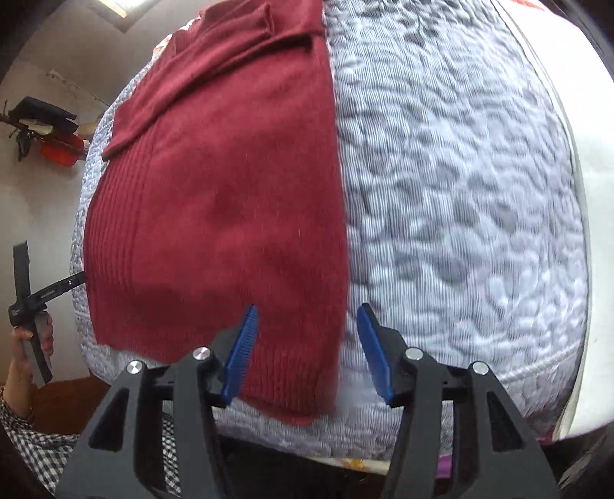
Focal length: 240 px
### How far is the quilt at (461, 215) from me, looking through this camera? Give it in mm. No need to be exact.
143

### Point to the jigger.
jigger not found

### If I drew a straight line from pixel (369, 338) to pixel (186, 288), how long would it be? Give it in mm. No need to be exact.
165

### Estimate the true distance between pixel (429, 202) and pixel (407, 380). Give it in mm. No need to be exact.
128

